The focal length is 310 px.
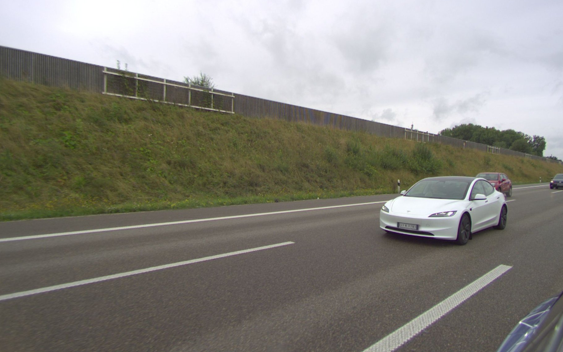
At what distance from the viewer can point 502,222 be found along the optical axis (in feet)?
27.1

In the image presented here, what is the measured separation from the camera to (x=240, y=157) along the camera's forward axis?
70.0ft

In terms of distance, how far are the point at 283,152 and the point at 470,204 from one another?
18.9 meters

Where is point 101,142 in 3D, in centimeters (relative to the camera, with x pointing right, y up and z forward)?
(-976, 177, 1659)

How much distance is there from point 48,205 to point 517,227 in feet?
48.1

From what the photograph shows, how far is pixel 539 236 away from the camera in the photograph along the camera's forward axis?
7318mm

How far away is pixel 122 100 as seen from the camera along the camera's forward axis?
20761 millimetres

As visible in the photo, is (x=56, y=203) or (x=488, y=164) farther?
(x=488, y=164)

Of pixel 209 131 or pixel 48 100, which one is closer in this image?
pixel 48 100

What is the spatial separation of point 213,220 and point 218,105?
19.5 meters

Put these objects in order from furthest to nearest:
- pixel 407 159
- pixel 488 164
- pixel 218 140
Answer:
pixel 488 164, pixel 407 159, pixel 218 140

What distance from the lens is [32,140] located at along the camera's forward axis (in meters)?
14.6

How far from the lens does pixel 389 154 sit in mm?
32367

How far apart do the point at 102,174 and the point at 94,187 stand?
1.38 metres

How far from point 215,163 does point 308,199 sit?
22.5 ft

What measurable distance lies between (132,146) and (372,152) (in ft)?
69.9

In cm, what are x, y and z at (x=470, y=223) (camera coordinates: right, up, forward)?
(406, -97, 656)

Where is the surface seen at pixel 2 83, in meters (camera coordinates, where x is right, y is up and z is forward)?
(-15.16, 4.84, 16.66)

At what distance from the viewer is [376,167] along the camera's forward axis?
28454 millimetres

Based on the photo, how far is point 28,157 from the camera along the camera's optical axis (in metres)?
13.7

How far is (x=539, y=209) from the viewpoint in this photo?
12837 millimetres

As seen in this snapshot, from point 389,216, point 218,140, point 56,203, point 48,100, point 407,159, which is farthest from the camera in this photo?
point 407,159
